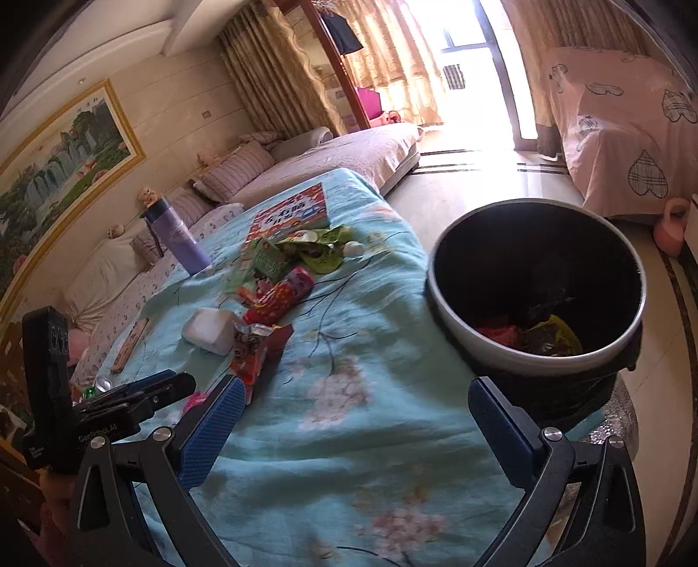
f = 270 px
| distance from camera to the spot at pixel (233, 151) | 2.1 m. |
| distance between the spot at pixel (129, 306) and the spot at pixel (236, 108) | 2.4 m. |
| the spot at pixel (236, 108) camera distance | 2.2 m. |
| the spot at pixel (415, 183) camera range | 1.7 m. |
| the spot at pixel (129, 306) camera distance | 1.2 m. |
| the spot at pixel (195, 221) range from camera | 1.9 m. |
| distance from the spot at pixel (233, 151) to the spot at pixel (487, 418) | 2.7 m. |
